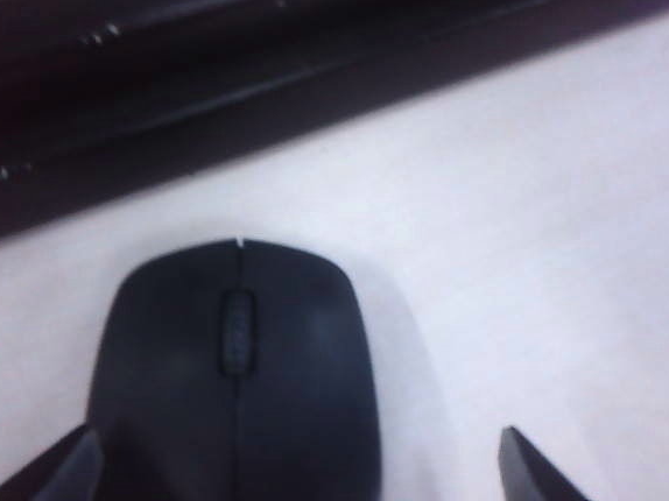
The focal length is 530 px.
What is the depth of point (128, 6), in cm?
10.3
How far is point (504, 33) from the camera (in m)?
0.15
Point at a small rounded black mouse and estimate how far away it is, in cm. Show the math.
Position in the image: (233, 395)
Edges: (96, 371), (371, 371)
Apparent span = 371 - 96 = 275 px
Real span ~ 5.4 cm
Depth = focal length * real span / apparent span = 530 * 5.4 / 275 = 10.4 cm
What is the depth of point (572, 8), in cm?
16.0
